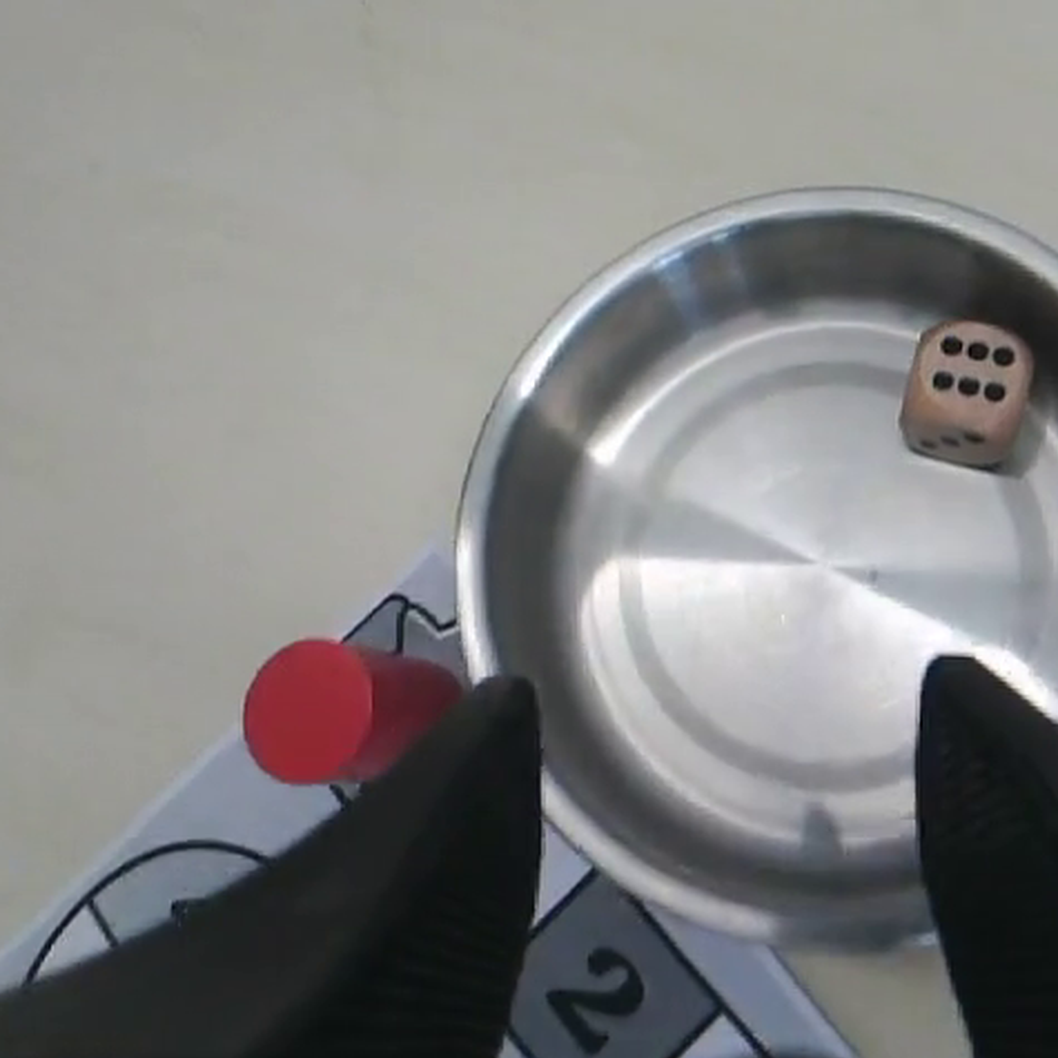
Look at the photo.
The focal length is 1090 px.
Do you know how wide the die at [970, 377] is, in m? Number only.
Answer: 0.028
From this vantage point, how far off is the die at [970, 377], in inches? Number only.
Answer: 10.7
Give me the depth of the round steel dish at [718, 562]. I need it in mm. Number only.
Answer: 304
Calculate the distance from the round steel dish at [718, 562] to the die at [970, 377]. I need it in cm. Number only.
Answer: 8.4
